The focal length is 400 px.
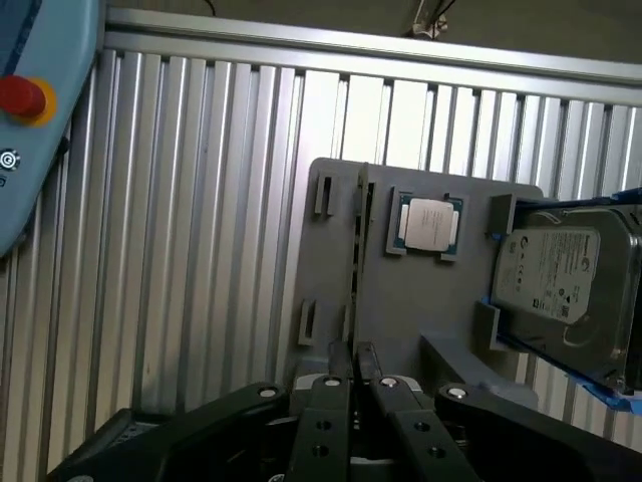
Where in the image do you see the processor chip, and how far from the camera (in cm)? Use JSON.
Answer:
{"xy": [428, 223], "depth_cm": 33.3}

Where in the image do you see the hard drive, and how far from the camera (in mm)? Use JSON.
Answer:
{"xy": [562, 270], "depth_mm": 254}

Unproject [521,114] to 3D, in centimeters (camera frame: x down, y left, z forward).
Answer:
(-11.9, -18.3, 35.7)

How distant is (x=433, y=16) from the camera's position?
0.822 metres

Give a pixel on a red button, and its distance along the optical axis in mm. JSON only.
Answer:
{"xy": [20, 97], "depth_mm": 290}

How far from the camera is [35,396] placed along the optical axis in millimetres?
354

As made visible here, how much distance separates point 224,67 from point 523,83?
270 millimetres

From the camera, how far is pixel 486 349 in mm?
352

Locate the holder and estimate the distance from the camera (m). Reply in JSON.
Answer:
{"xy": [422, 311], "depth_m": 0.349}

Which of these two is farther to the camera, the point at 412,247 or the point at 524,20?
the point at 524,20

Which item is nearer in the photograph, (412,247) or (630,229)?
(630,229)

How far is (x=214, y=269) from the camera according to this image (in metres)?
0.354

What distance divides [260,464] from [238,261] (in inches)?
10.35

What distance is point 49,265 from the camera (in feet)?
1.156

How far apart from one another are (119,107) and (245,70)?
0.386 feet

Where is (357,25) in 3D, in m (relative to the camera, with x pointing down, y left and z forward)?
(-0.695, -0.118, 1.239)

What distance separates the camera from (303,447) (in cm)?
7.8

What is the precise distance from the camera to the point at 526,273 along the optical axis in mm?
295

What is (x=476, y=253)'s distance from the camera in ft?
1.143

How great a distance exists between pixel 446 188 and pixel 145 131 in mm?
273

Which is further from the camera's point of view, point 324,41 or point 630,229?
point 324,41
